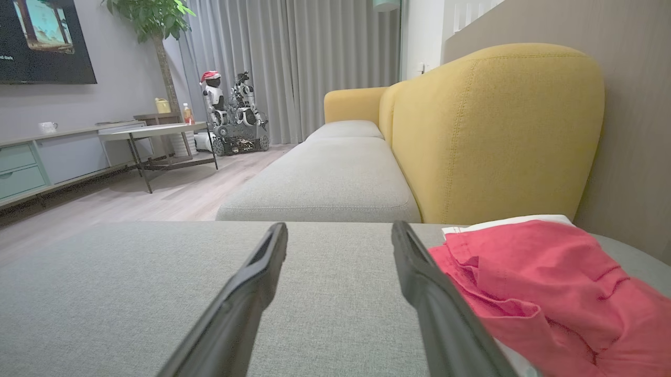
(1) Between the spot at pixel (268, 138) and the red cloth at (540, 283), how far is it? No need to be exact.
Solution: Around 371 centimetres
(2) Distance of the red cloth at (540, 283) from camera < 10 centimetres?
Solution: No
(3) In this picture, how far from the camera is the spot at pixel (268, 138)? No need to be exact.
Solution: Around 357 centimetres
